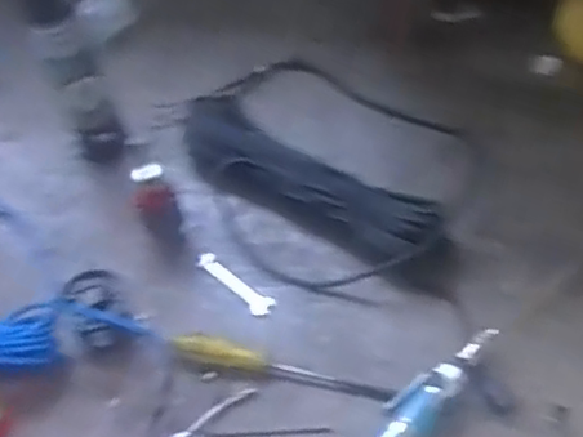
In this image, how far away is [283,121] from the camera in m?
1.107

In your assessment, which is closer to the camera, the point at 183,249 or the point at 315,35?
the point at 183,249

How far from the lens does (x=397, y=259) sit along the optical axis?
963 mm

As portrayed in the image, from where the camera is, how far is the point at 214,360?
3.041 feet

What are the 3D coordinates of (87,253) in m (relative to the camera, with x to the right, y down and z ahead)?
(-0.251, 0.043, 1.030)

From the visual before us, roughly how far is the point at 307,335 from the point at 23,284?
0.356 meters

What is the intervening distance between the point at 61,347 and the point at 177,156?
0.317 metres

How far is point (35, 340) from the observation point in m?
0.911

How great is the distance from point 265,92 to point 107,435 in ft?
1.703

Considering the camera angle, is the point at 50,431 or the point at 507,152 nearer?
the point at 50,431

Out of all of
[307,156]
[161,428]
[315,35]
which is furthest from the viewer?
[315,35]

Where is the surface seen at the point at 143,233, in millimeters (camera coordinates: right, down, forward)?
(-182, 19, 1031)

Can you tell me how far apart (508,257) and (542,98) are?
0.275 meters

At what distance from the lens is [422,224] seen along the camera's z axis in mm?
971

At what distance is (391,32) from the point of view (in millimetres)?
1244

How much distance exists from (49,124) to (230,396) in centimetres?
54.6

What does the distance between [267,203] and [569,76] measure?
469 mm

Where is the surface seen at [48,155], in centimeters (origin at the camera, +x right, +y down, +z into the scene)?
(-35.5, -9.3, 122.9)

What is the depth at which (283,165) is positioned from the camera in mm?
1023

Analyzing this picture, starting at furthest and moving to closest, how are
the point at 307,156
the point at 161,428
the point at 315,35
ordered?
the point at 315,35
the point at 307,156
the point at 161,428

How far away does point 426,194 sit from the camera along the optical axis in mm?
996

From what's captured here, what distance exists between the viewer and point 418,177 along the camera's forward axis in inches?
40.11

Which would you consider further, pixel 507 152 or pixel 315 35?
pixel 315 35
